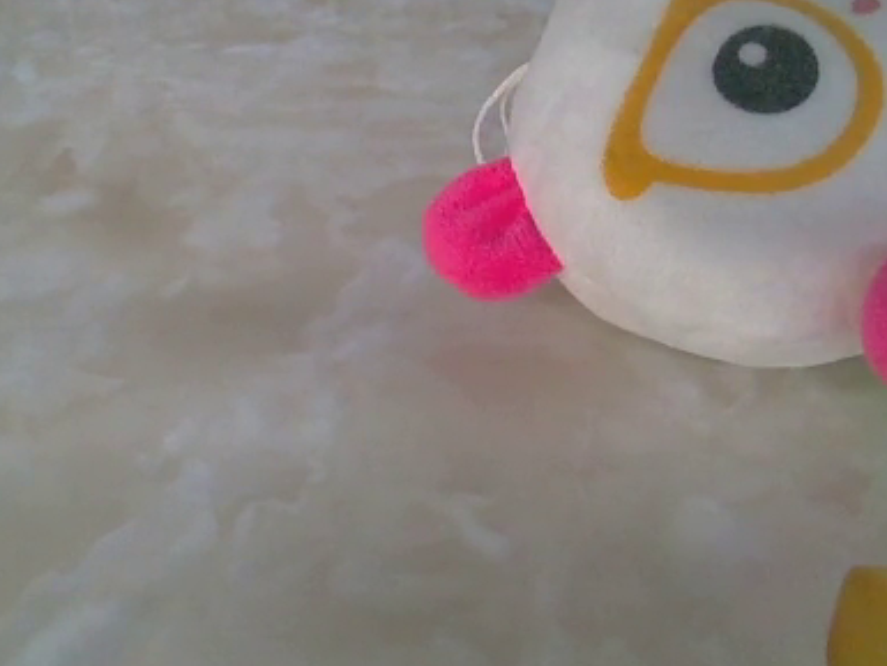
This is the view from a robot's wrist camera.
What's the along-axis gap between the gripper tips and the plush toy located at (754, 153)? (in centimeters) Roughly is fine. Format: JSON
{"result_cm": 10}
